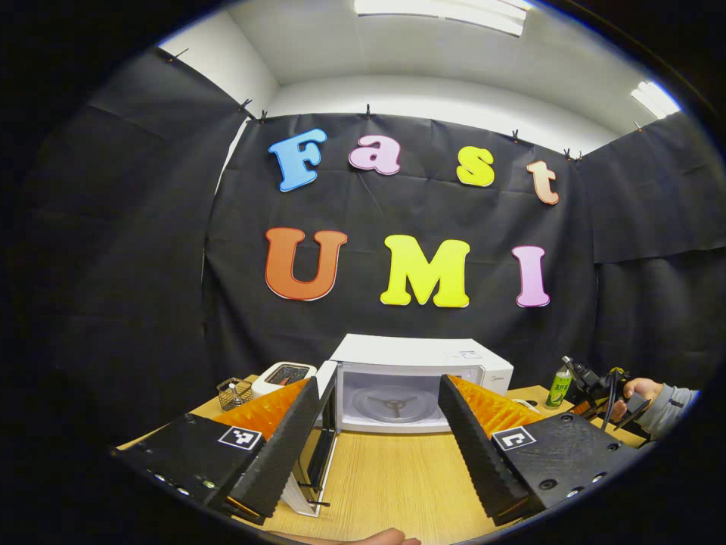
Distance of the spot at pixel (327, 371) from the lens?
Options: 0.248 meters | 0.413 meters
0.413 meters

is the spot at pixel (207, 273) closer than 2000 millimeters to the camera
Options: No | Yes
Yes

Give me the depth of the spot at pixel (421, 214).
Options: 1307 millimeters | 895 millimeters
895 millimeters

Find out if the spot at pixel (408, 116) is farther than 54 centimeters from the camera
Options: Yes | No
Yes

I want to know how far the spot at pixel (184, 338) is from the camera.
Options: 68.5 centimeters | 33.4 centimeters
68.5 centimeters

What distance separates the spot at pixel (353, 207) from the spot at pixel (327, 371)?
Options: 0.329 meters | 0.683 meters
0.683 meters

